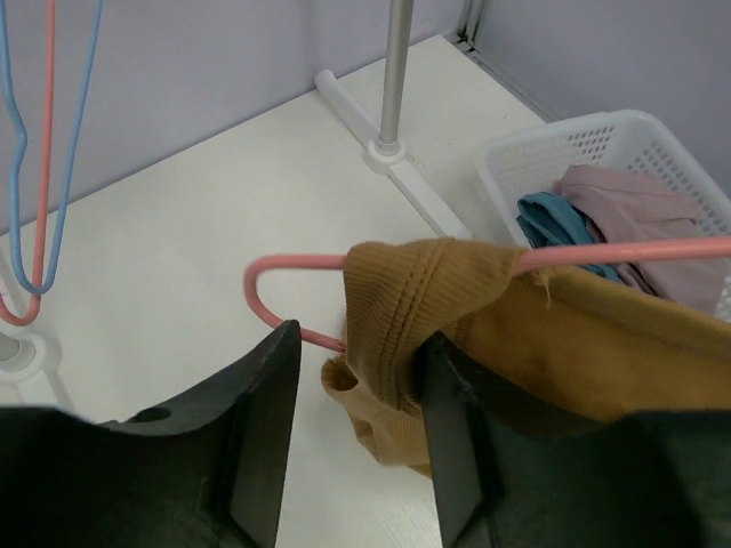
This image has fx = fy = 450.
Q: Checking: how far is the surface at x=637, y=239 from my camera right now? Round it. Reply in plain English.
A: In camera coordinates, the surface at x=637, y=239 has a depth of 44 cm.
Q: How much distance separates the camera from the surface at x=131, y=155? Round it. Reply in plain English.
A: The surface at x=131, y=155 lies at roughly 61 cm from the camera.
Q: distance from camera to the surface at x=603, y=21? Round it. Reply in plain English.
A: From the viewpoint of this photo, the surface at x=603, y=21 is 63 cm away.
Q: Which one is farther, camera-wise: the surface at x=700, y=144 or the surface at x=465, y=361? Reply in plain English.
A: Seen from the camera, of the surface at x=700, y=144 and the surface at x=465, y=361 the further one is the surface at x=700, y=144.
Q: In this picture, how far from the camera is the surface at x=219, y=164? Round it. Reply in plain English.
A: From where the picture was taken, the surface at x=219, y=164 is about 64 cm away.
